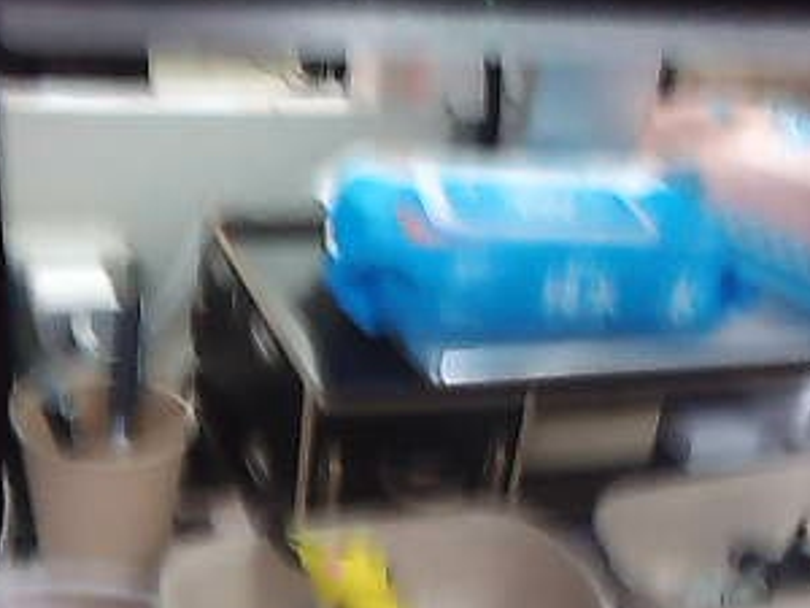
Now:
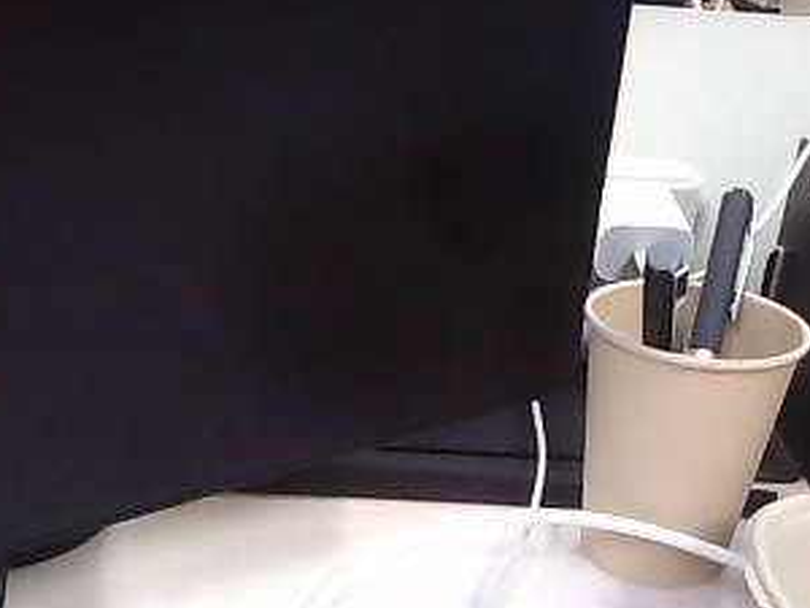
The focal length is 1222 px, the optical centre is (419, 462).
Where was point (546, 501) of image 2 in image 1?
[10, 563]
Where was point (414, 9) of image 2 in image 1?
out of view
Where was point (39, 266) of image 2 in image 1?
out of view
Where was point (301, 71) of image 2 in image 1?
out of view
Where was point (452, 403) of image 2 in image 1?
out of view
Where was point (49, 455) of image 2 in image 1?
out of view
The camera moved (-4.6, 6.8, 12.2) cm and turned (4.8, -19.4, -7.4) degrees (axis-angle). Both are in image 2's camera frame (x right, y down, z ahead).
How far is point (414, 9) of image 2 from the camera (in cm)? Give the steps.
Same point in image 1: out of view, so can't triangulate
Depth ≈ 33.9 cm
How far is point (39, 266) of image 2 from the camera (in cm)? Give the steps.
Same point in image 1: out of view, so can't triangulate
Depth ≈ 30.2 cm
